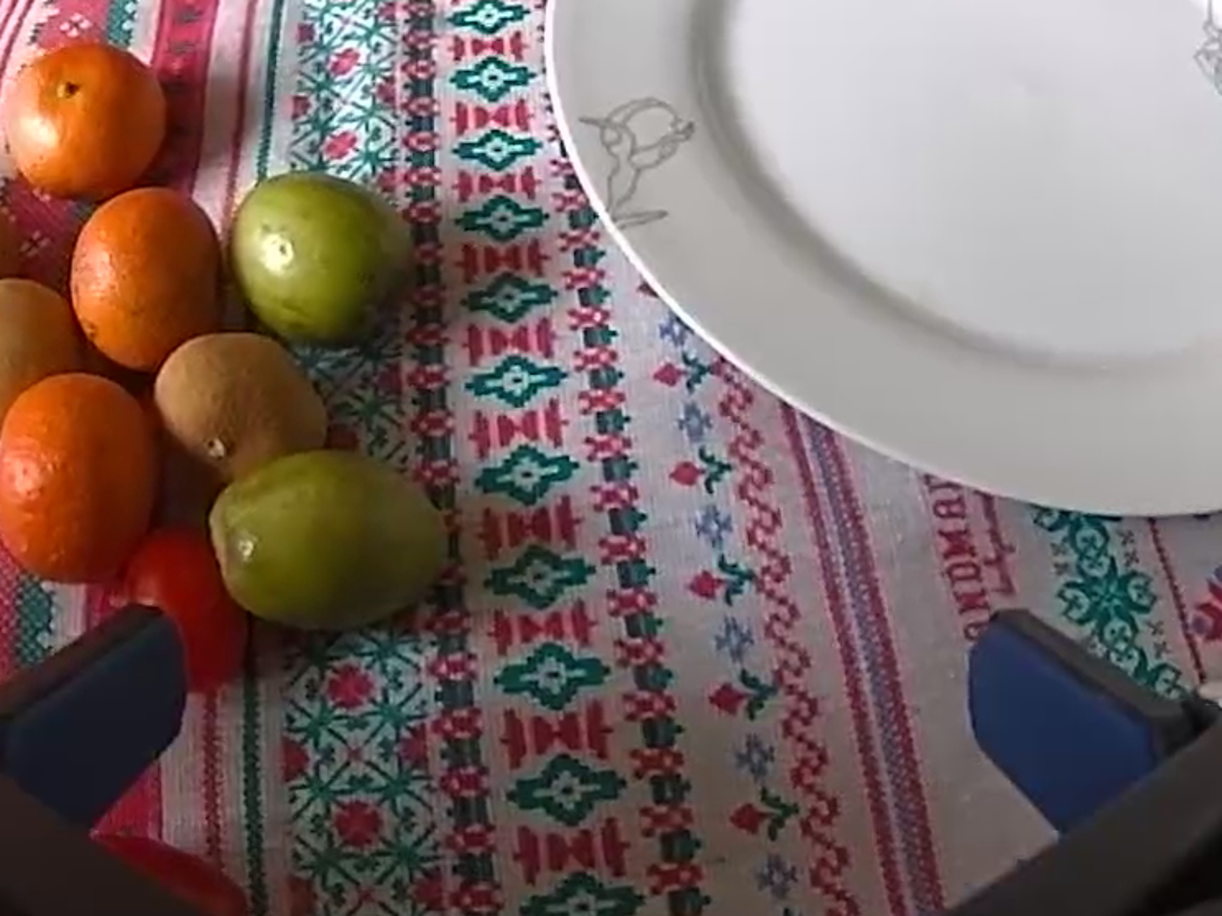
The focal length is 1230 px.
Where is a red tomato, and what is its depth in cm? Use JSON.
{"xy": [168, 573], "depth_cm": 17.9}
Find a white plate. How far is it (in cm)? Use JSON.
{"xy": [954, 104], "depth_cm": 24.5}
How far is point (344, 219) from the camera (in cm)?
20.1
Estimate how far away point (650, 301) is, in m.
0.221
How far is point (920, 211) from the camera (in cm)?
23.0
